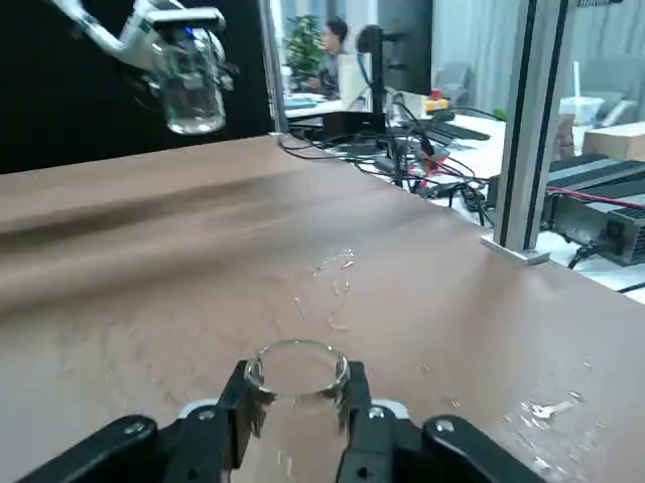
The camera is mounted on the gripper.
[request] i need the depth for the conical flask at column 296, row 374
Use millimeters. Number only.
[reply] 154
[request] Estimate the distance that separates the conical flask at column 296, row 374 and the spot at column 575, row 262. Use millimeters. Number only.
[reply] 443
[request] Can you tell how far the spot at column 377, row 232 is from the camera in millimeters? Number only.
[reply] 596
